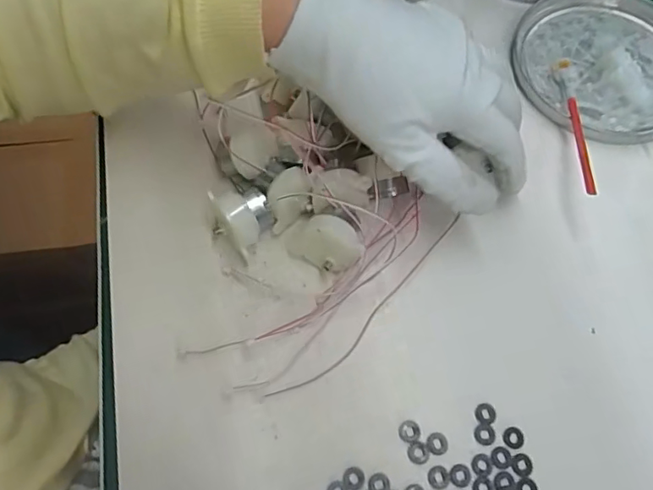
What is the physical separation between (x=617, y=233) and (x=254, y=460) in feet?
0.80

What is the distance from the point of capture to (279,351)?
286 mm

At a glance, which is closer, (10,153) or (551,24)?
(551,24)

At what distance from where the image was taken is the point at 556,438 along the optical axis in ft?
0.89

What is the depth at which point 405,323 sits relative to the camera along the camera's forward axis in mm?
294

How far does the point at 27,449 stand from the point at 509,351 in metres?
0.25

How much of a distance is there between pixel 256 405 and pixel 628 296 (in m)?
0.22

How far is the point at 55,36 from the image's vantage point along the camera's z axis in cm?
26.0

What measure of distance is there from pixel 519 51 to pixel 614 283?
18.2 centimetres

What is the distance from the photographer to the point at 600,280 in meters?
0.30

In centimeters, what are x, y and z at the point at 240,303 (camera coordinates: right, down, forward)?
(-4.7, 3.3, 29.7)

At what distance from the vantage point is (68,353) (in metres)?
0.47

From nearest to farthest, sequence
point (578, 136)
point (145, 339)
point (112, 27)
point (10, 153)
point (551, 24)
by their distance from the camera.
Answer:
point (112, 27), point (145, 339), point (578, 136), point (551, 24), point (10, 153)

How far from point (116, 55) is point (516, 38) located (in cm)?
27.5

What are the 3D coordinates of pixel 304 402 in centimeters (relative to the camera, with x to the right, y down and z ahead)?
(-1.1, 8.2, 27.7)

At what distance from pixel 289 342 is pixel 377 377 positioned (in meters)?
0.05

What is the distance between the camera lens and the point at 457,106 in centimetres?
25.3

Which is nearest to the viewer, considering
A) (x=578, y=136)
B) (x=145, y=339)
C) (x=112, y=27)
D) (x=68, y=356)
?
(x=112, y=27)

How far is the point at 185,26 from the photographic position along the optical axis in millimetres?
243

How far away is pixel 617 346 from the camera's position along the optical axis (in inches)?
11.38

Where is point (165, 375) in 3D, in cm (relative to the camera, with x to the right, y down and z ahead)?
(-8.3, 6.7, 27.7)

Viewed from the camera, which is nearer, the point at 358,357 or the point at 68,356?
the point at 358,357

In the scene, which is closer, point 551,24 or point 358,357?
point 358,357
